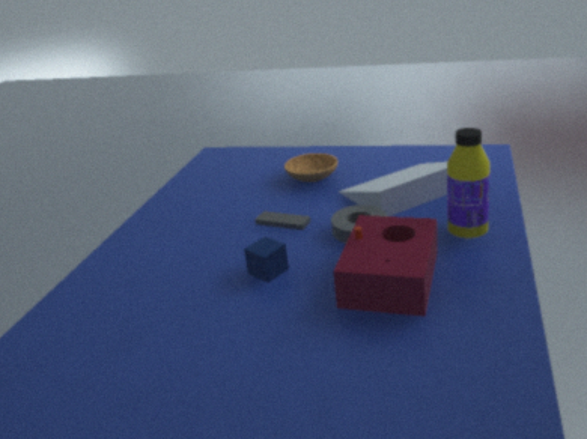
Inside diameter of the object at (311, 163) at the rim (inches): 3.1
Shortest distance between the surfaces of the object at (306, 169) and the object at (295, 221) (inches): 3.7
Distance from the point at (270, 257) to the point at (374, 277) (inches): 5.3
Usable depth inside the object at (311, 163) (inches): 0.8
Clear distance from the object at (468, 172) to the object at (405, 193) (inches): 2.5
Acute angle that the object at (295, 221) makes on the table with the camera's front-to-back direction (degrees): 61
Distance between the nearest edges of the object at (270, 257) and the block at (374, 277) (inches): 3.0
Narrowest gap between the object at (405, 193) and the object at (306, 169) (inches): 1.4
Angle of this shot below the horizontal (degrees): 27
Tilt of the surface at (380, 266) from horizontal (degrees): 1
